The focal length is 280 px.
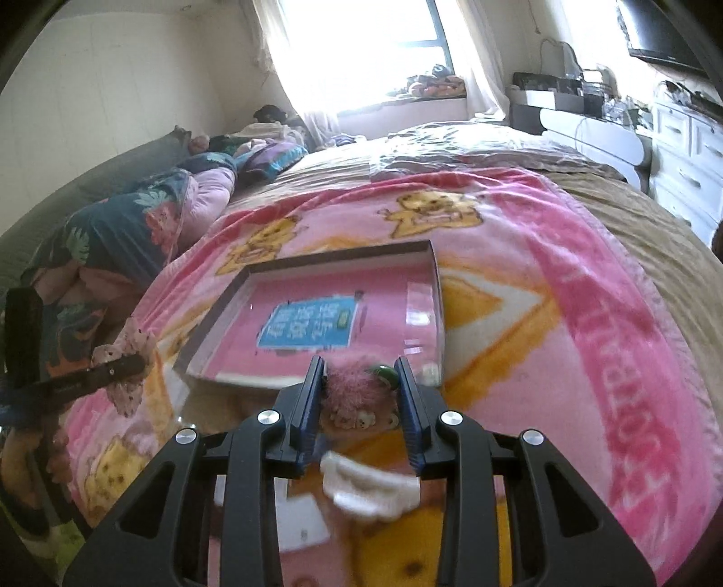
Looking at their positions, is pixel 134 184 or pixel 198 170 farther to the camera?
pixel 198 170

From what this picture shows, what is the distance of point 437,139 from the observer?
1094 mm

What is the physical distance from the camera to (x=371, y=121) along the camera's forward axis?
2365 mm

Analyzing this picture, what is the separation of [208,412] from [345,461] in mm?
184

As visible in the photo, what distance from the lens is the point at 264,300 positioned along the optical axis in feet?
1.347

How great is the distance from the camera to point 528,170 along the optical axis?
0.568m

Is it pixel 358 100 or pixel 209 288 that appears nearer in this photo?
pixel 209 288

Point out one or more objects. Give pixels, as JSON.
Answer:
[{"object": "pink fluffy hair tie", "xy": [357, 389]}]

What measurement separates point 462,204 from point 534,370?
0.383 meters

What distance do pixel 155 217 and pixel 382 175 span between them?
2.068 ft

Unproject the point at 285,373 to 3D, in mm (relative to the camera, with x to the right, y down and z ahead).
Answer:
(-80, 84, 286)

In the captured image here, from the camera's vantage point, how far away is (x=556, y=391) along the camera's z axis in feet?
0.616

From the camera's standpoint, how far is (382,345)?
28.6 cm

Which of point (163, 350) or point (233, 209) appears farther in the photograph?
point (233, 209)

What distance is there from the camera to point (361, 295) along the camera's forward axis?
0.361 meters

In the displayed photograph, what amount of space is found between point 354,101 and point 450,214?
2692 mm

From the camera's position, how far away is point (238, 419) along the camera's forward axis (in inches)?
9.89

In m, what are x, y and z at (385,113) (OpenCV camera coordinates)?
(0.264, -1.810, 2.297)
